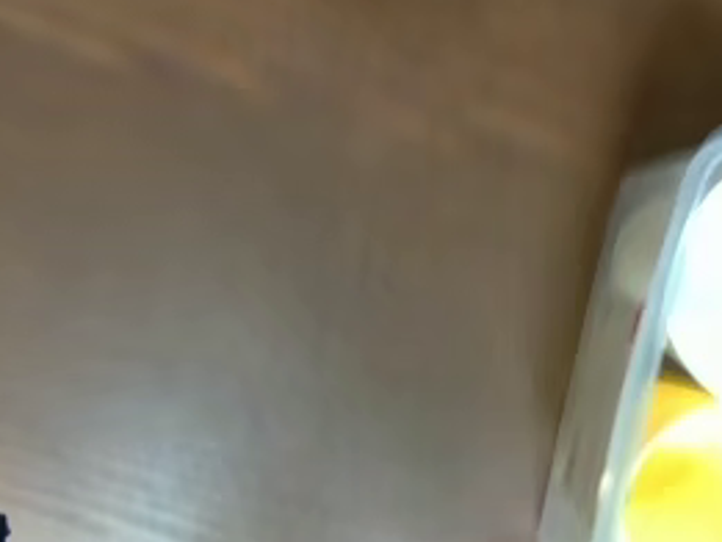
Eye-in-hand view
(1) Find the distance between the spot at (479,515) and the spot at (208,479). (in cm) Number only.
Solution: 11.1
(2) quick q: the spot at (208,347) under 80 centimetres from the cam?
Solution: Yes.
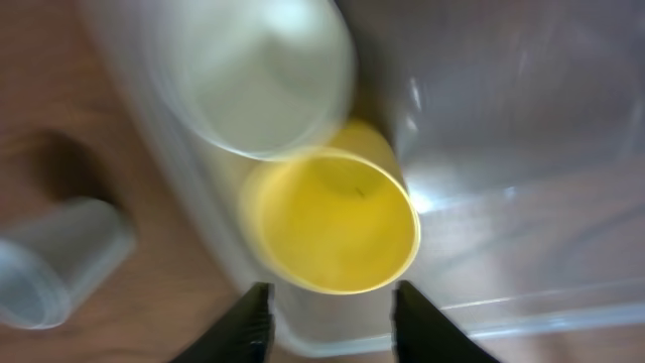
(3) Find the distance between the spot at (606,283) and the spot at (353,66). (in cm) Number only.
Solution: 23.7
(4) quick q: the spot at (226,54) under 9 centimetres from the cam?
Solution: No.
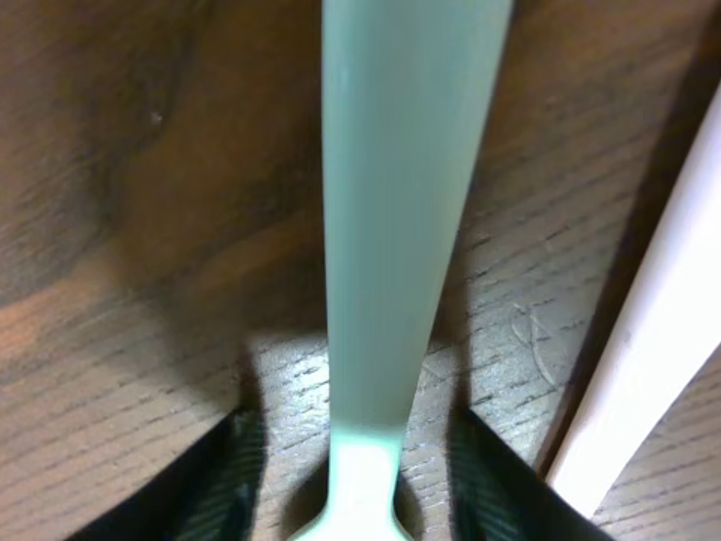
(5) Find the distance between the spot at (212,365) and the spot at (248,340). (in cm) Number only.
Solution: 0.9
(6) quick q: the spot at (658,235) under 4 centimetres from the cam?
Solution: No.
